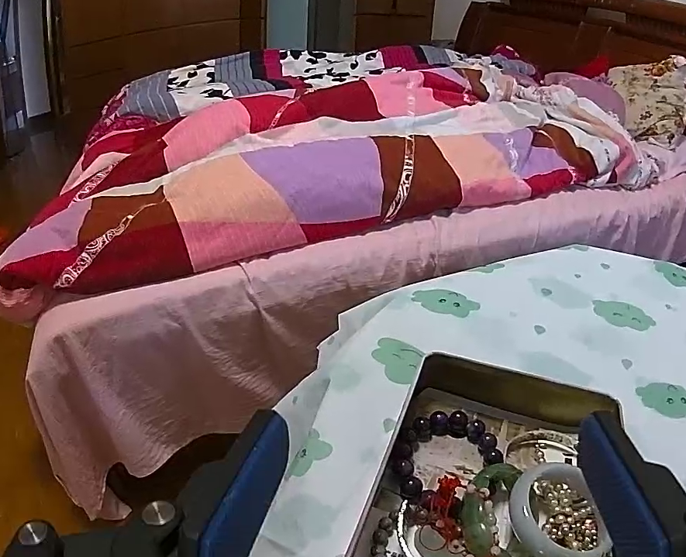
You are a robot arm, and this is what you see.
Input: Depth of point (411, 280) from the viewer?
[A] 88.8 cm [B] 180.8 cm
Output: [A] 88.8 cm
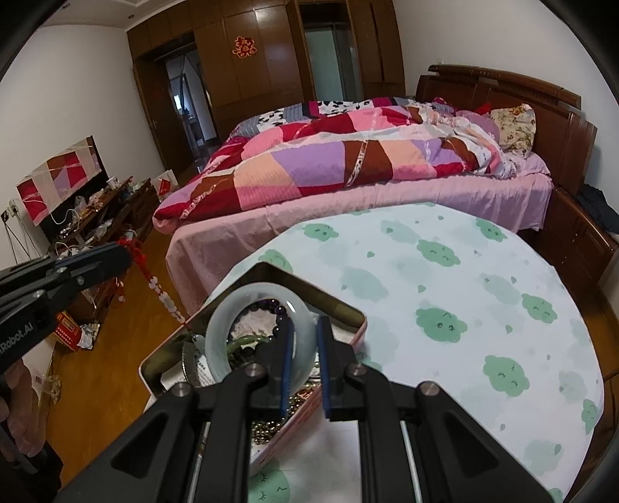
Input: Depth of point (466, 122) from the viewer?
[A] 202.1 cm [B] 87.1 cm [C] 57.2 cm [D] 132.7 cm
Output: [B] 87.1 cm
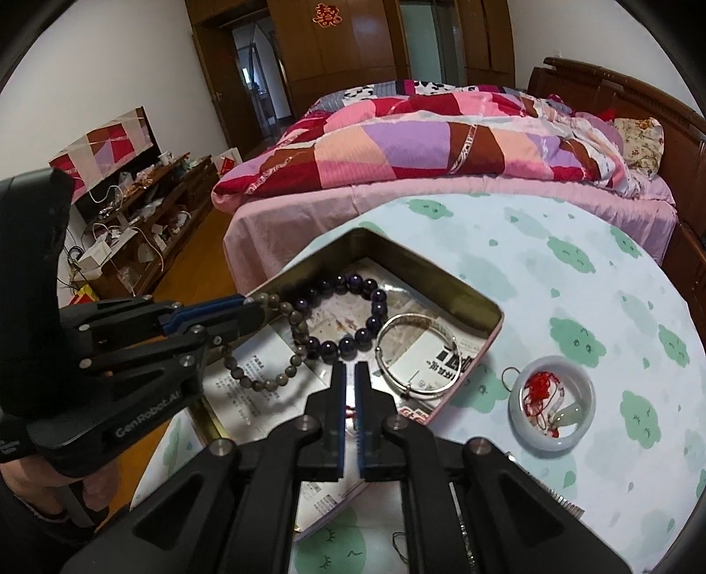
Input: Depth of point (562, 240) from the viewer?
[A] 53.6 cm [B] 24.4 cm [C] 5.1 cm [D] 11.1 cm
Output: [B] 24.4 cm
